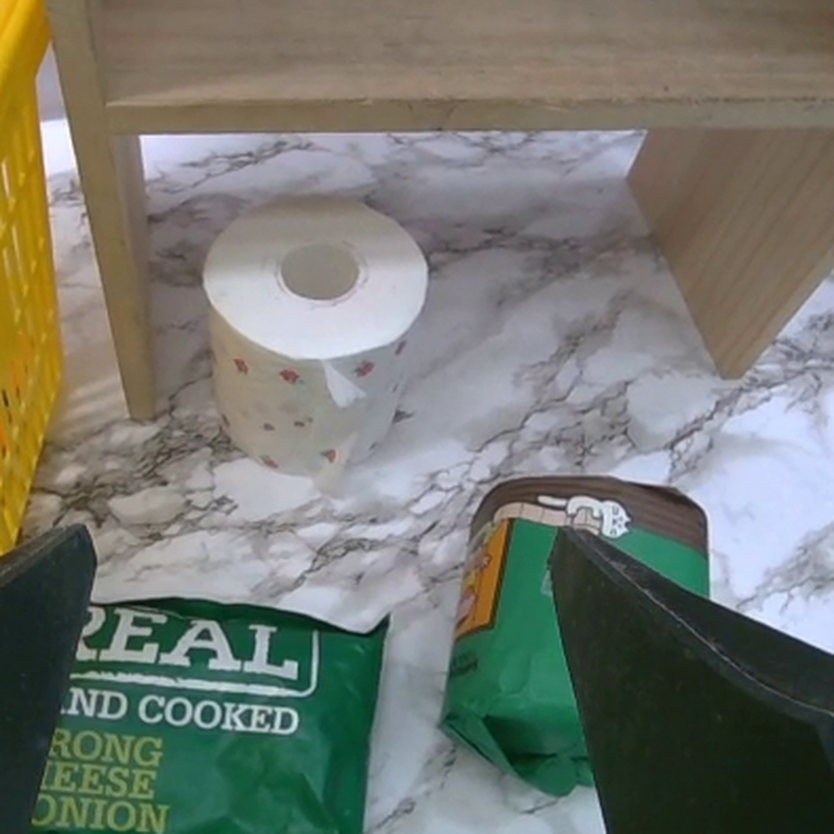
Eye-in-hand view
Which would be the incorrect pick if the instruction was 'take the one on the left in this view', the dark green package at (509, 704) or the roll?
the dark green package
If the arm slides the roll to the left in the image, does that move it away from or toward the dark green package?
away from
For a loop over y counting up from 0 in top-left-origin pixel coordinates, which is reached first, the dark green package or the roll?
the roll
